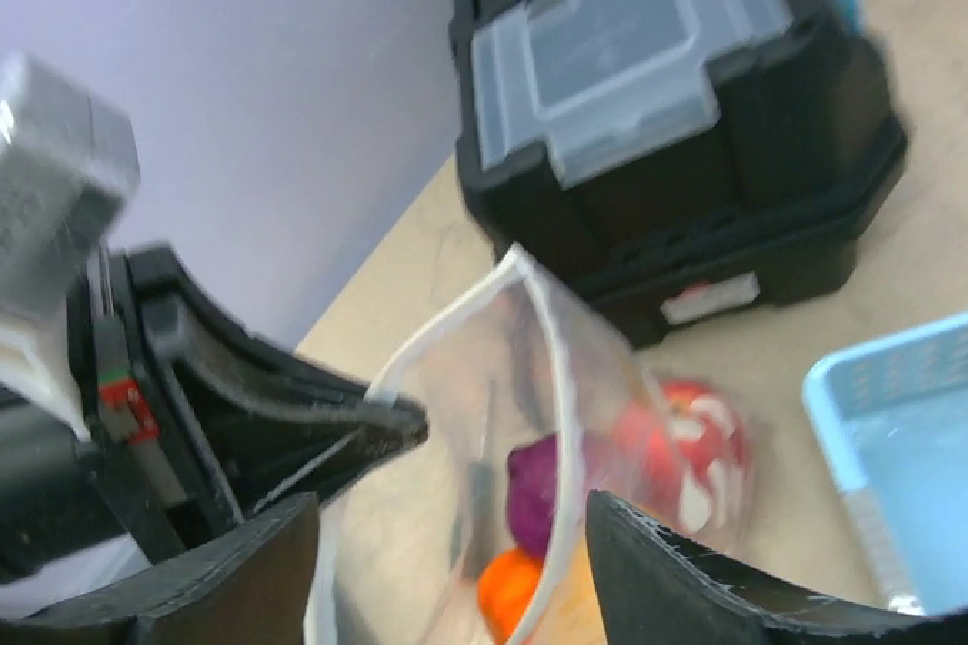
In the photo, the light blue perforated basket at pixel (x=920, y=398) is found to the right of the gripper.
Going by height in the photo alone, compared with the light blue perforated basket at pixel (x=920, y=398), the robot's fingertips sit lower.
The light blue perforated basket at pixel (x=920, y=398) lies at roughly 343 millimetres from the camera.
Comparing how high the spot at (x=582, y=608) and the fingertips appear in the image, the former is lower.
